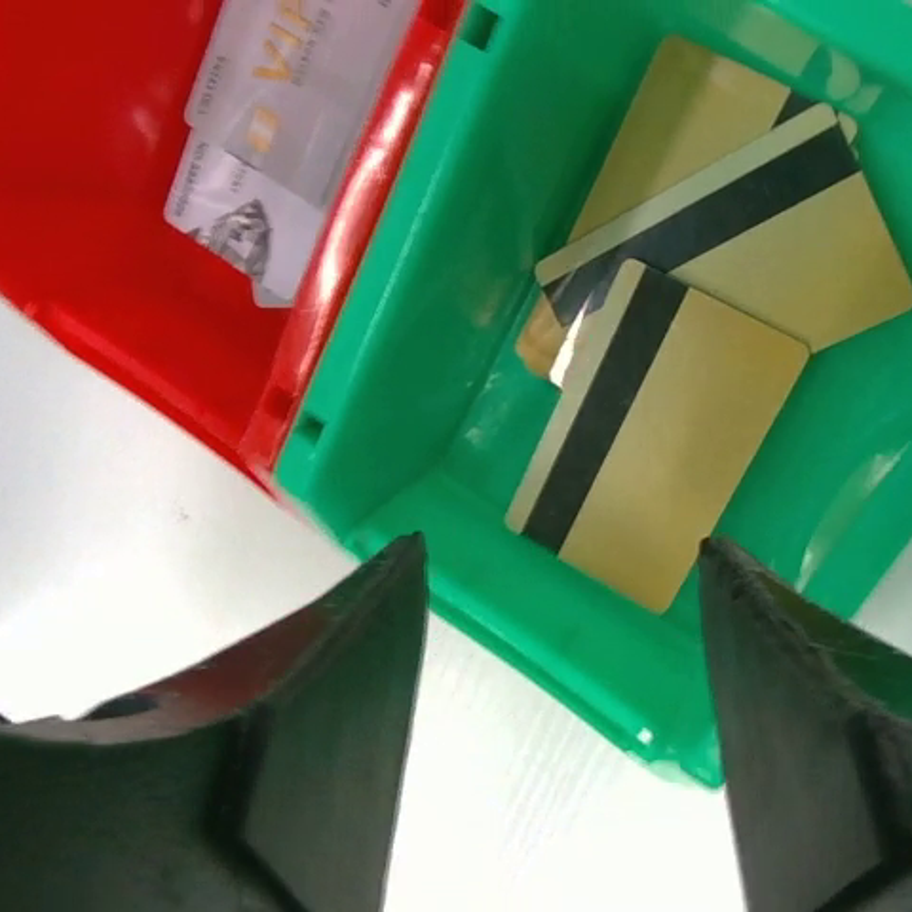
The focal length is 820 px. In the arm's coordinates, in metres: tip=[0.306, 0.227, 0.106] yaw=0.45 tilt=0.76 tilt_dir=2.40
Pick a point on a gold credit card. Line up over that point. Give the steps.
Gold credit card: pixel (683, 369)
Where the gripper would land: (665, 462)
Offset right in the image ~ 0.005 m
Offset up in the image ~ 0.026 m
Image right, in the arm's axes = (cos(yaw), sin(yaw)) = (cos(0.45), sin(0.45)) = (0.900, 0.435)
Image up, in the arm's axes = (-sin(yaw), cos(yaw)) = (-0.435, 0.900)
Move = offset right * image right + offset up * image up = 0.005 * (0.900, 0.435) + 0.026 * (-0.435, 0.900) = (-0.007, 0.026) m
Target = tip + move = (0.306, 0.227) + (-0.007, 0.026) = (0.299, 0.253) m
Length of the move = sqrt((-0.007)**2 + 0.026**2) = 0.027 m
Lined up to begin with (within 0.02 m)? 0.027 >= 0.02, so no
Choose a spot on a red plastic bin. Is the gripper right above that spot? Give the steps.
Red plastic bin: pixel (56, 132)
Where the gripper would land: (665, 462)
Offset right in the image ~ -0.158 m
Offset up in the image ~ 0.090 m
Image right, in the arm's axes = (cos(yaw), sin(yaw)) = (cos(0.45), sin(0.45)) = (0.900, 0.435)
Image up, in the arm's axes = (-sin(yaw), cos(yaw)) = (-0.435, 0.900)
Move = offset right * image right + offset up * image up = -0.158 * (0.900, 0.435) + 0.090 * (-0.435, 0.900) = (-0.181, 0.012) m
Target = tip + move = (0.306, 0.227) + (-0.181, 0.012) = (0.125, 0.239) m
Length of the move = sqrt((-0.181)**2 + 0.012**2) = 0.181 m
Lined up (within 0.02 m)? 0.181 >= 0.02, so no
